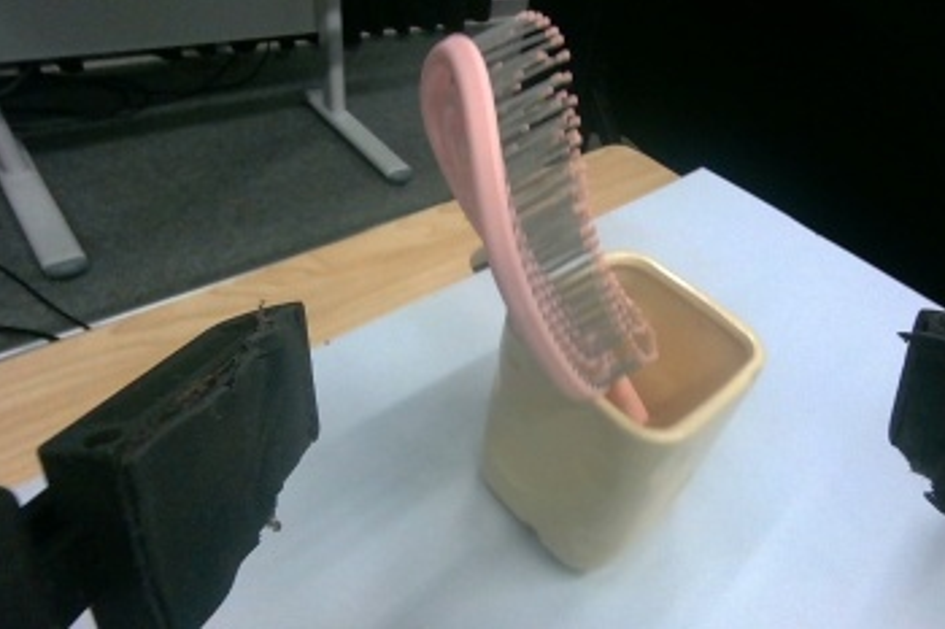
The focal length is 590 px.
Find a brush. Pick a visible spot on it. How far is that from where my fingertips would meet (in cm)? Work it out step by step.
Where the fingertips would meet: pixel (597, 344), depth ≈ 11.4 cm
Brush: pixel (498, 101), depth ≈ 13.5 cm
Forward = object depth − fingertip depth = 13.5 − 11.4 = 2.1 cm
Right of the fingertips ≈ -2.1 cm
Down from the fingertips ≈ -5.5 cm
Straight-line distance = √(forward² + right² + down²) = √(2.1² + (-2.1)² + (-5.5)²) = 6.3 cm
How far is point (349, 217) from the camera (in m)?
1.399
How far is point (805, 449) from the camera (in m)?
0.337
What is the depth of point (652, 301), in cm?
25.9
